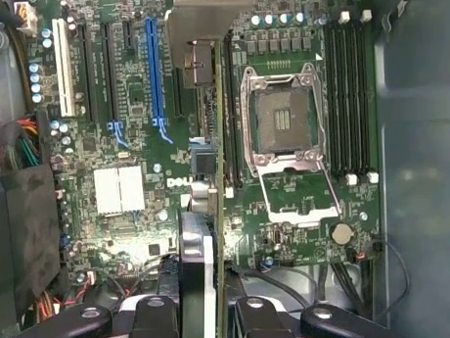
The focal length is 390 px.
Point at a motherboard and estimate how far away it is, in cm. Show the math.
Location: (134, 131)
Opposite edges: (48, 113), (374, 93)
Apparent size = sqrt((374 - 48)^2 + (113 - 93)^2) = 327 px
Physical size ≈ 30.6 cm
Depth = focal length * physical size / apparent size = 390 * 30.6 / 327 = 36.5 cm
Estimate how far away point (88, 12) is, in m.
0.352
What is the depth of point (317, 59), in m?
0.360
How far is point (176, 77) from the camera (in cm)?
35.4
